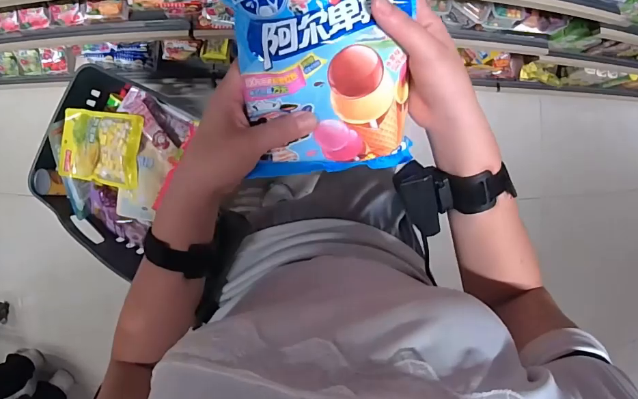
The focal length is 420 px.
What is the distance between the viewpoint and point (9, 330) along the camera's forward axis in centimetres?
130.7

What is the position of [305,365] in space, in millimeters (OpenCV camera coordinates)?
(-5, 100, 238)

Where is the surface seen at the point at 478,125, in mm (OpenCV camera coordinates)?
(133, -57, 328)

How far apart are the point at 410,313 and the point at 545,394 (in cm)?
10.5

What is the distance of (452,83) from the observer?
0.307 meters

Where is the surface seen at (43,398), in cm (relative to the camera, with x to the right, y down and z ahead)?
(-102.2, 83.7, 125.8)

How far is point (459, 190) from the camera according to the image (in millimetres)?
362

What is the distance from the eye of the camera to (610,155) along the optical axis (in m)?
1.525

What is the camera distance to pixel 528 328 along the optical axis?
315 millimetres

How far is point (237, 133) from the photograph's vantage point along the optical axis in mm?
312

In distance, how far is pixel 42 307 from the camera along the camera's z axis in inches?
52.09

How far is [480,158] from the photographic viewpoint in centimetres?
33.9

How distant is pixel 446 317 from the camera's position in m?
0.259
